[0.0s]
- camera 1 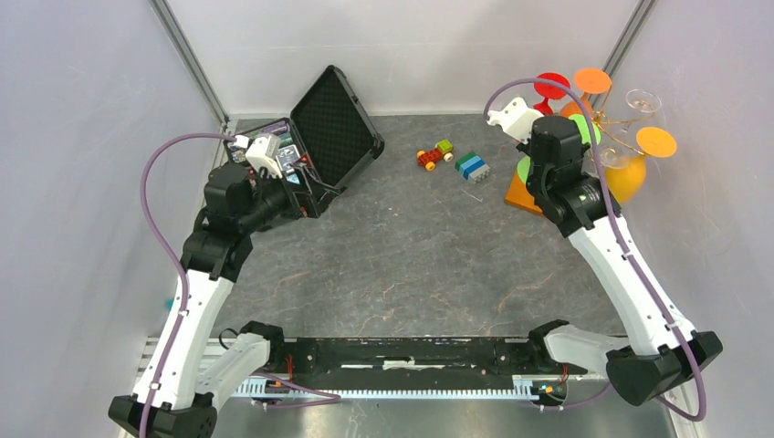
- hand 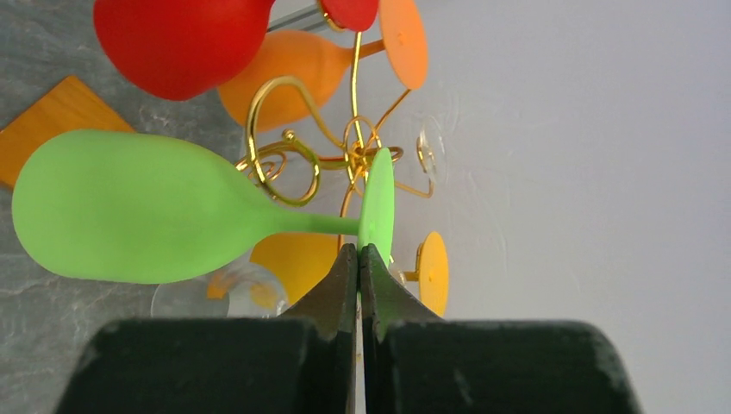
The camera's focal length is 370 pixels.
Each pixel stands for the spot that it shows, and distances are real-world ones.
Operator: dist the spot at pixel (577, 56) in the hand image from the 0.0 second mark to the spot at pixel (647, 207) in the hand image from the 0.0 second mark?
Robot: Approx. 18.3 centimetres
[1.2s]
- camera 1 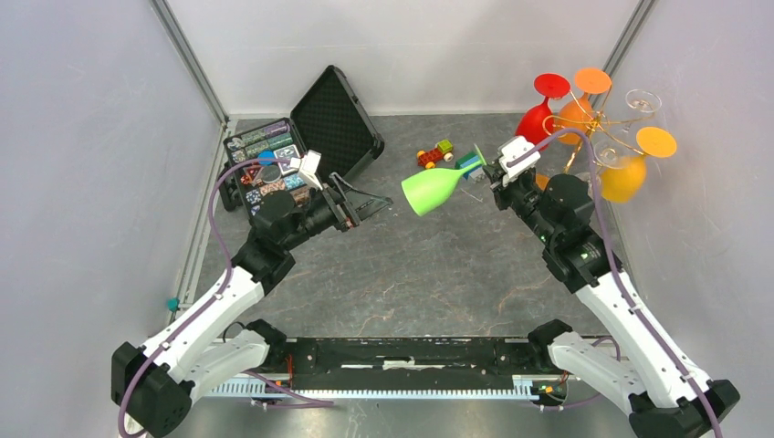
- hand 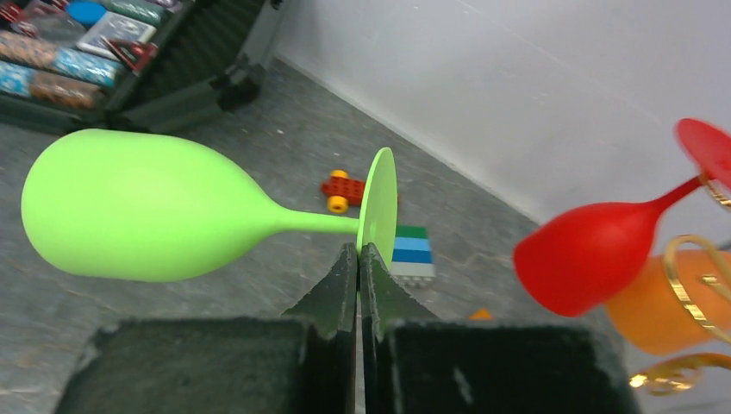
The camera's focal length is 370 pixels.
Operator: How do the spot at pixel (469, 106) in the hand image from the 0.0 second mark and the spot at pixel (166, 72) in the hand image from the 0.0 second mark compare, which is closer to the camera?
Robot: The spot at pixel (166, 72) in the hand image from the 0.0 second mark
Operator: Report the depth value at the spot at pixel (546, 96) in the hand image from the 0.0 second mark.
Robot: Approx. 42.0 centimetres
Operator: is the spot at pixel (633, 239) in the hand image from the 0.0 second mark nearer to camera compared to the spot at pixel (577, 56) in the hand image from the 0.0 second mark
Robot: Yes
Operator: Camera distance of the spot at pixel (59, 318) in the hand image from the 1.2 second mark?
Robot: Approx. 38.0 centimetres
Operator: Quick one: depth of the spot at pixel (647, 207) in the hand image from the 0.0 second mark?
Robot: Approx. 34.9 centimetres
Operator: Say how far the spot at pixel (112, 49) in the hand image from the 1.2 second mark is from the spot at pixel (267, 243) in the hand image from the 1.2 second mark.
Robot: Approx. 35.1 centimetres
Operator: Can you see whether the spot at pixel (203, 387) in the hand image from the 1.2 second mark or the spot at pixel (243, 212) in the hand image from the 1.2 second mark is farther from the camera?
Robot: The spot at pixel (243, 212) in the hand image from the 1.2 second mark
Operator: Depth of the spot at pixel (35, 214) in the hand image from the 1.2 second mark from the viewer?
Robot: Approx. 17.0 centimetres
